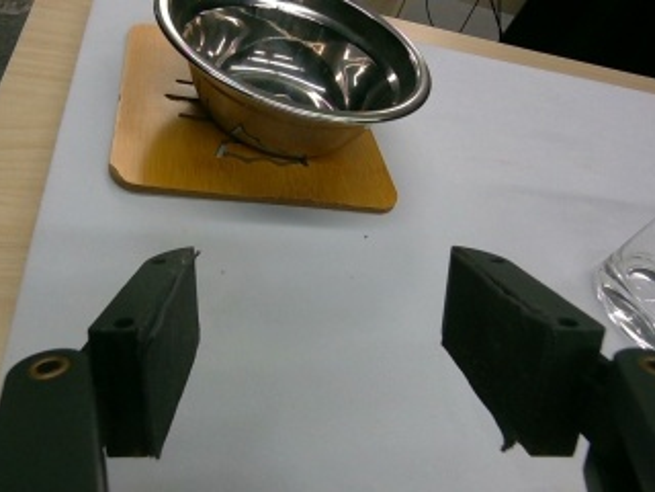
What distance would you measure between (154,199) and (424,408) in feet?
0.447

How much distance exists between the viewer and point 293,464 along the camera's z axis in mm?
138

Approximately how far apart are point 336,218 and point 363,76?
0.302 feet

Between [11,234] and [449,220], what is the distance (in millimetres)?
208

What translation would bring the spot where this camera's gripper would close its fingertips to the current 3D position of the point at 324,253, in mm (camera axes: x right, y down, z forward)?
(0, -4, 84)

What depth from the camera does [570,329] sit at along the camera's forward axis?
0.072 meters

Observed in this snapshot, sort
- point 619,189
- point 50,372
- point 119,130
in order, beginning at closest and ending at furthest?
point 50,372 < point 119,130 < point 619,189

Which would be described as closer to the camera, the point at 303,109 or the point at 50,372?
the point at 50,372

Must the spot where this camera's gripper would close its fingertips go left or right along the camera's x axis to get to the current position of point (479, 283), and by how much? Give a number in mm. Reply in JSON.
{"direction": "right", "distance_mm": 31}

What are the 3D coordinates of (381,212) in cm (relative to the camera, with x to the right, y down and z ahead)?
(2.7, -1.7, 22.6)

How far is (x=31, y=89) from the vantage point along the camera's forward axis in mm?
227

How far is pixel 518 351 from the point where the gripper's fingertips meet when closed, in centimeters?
5.0

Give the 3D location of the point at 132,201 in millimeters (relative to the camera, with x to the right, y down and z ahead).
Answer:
(-82, -18, 178)

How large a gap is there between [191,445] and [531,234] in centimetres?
21.3

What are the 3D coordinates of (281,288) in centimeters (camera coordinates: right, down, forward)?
(-1.9, 1.7, 17.8)

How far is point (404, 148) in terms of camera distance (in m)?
0.273

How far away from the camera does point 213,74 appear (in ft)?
0.552

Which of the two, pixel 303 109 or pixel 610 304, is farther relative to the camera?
pixel 610 304

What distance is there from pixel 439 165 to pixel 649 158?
0.736ft

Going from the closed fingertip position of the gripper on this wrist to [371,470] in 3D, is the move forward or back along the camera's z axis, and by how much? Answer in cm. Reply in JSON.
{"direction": "forward", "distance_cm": 3.2}

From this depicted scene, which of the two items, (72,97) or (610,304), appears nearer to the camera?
(72,97)

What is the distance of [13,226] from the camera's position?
0.174 m

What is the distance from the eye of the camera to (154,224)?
0.175m

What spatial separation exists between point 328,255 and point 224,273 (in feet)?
0.160

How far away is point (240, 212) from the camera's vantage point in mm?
196

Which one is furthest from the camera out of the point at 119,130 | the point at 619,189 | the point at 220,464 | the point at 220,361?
the point at 619,189

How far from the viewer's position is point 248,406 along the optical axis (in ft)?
0.471
